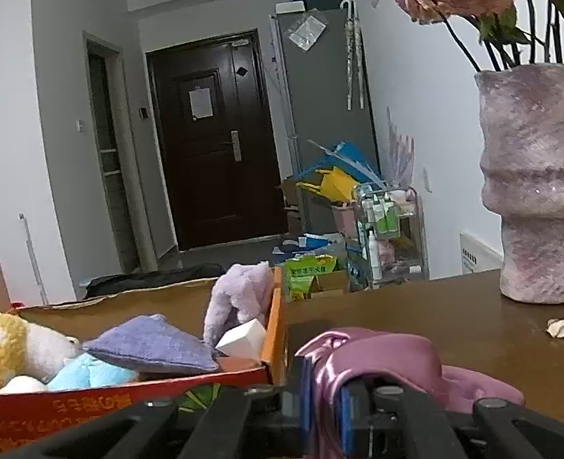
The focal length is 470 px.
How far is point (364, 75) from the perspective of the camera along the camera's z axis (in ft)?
9.472

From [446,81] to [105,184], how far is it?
2990 mm

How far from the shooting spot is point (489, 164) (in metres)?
0.443

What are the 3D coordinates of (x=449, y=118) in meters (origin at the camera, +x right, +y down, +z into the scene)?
(0.519, -0.354, 1.397)

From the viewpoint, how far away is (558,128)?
37.5 cm

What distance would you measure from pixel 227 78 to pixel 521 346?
4.653 m

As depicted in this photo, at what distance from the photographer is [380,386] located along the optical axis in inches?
4.47

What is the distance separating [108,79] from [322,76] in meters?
2.161

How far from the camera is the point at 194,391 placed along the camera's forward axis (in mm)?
265

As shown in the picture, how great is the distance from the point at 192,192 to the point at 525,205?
4.640 m

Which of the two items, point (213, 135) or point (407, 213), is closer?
point (407, 213)

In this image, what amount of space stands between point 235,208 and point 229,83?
4.219 feet

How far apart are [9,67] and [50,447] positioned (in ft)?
10.256

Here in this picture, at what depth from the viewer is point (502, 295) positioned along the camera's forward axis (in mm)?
473

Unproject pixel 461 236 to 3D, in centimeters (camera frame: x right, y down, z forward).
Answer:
(55.6, 1.7, 140.0)

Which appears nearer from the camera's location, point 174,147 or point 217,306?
point 217,306

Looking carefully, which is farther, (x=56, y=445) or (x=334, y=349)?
(x=334, y=349)

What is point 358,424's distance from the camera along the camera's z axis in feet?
0.307

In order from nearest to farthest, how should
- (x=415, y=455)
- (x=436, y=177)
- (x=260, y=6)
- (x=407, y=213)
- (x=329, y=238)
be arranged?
(x=415, y=455), (x=436, y=177), (x=407, y=213), (x=329, y=238), (x=260, y=6)

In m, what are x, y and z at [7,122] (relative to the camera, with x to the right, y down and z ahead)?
(-1.719, -0.682, 2.548)

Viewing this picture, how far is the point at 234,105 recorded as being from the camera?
4.698 metres

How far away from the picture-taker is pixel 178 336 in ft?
1.100

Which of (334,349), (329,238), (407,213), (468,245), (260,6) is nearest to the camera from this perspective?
(334,349)
